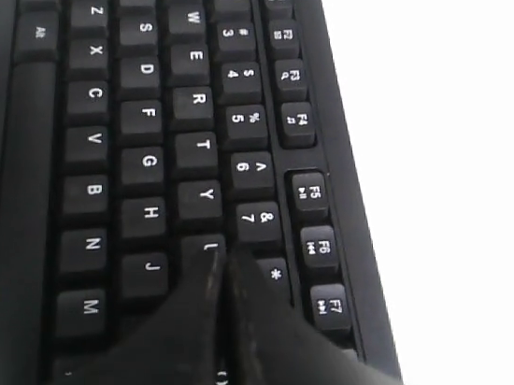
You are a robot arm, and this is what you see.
TCP vertical move in camera frame for the keyboard near (150, 121): Up
gap fingertips the key near (36, 37): 127 mm
the keyboard near (150, 121) left-right relation to gripper: Left
the keyboard near (150, 121) depth: 165 mm
